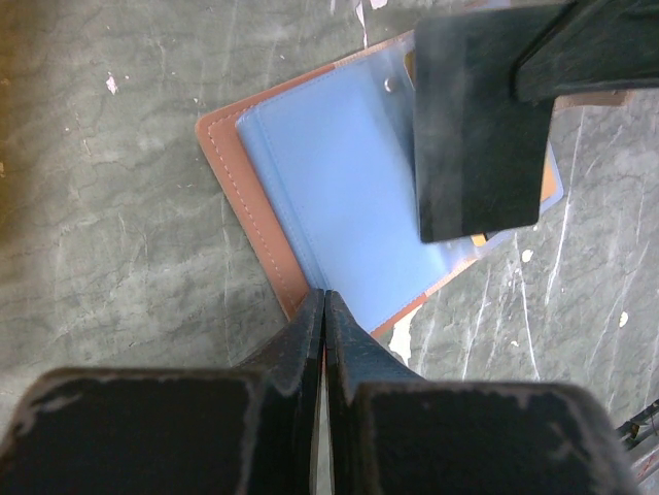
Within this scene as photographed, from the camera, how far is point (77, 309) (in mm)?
121

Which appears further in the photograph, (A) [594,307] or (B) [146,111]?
(A) [594,307]

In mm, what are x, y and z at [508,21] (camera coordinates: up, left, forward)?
(77, -61, 135)

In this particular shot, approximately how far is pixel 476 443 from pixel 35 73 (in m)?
0.139

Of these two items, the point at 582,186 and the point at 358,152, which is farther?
the point at 582,186

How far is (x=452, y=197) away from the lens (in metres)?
0.165

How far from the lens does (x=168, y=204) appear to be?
13.0cm

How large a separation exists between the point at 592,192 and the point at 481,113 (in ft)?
0.408

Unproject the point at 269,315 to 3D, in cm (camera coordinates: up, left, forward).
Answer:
(-2.4, 2.2, 14.9)

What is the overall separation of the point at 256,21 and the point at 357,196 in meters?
0.071

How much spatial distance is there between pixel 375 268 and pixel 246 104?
7.8cm

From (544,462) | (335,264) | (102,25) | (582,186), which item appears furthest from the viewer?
(582,186)

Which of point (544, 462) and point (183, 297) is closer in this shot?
point (544, 462)

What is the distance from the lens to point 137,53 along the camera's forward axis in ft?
0.402

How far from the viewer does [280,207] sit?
5.44 inches

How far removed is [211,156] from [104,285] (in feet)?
0.170

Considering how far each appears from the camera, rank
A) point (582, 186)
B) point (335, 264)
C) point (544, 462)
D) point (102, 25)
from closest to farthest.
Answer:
point (544, 462)
point (102, 25)
point (335, 264)
point (582, 186)

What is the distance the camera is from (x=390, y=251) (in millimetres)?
164

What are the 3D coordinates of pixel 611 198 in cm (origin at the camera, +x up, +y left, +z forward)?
(3.1, -17.1, 24.1)

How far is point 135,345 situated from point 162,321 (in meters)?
0.011

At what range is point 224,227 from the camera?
139mm

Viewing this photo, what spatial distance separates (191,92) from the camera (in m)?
0.130

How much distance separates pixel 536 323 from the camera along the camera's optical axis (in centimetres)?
21.8
